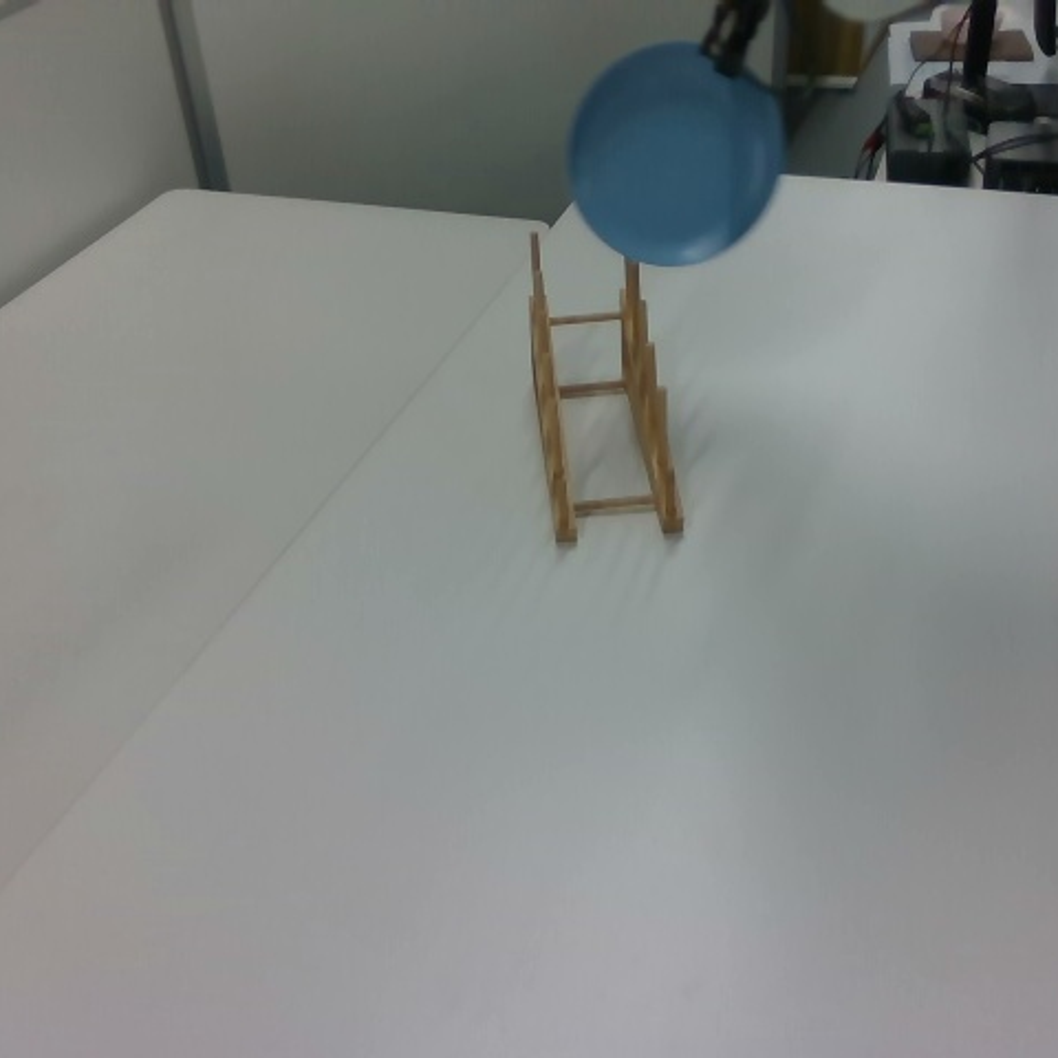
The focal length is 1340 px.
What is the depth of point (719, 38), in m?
1.12
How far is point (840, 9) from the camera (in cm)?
93.0
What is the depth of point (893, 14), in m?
0.92
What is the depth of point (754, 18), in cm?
112.7
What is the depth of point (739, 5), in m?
1.10
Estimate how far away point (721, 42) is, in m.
1.12
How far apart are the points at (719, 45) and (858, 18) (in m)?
0.21
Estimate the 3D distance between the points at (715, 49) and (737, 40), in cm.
5.3
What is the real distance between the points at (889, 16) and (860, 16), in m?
0.02
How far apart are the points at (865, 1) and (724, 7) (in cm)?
21.7
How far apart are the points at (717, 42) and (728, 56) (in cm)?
1.4
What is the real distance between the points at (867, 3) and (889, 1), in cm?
1.5
